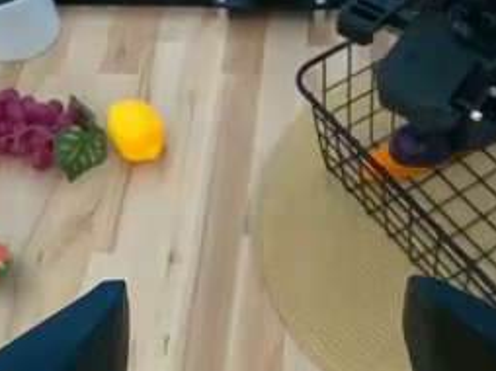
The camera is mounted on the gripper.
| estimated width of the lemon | 2 inches. |
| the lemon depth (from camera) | 23 inches. |
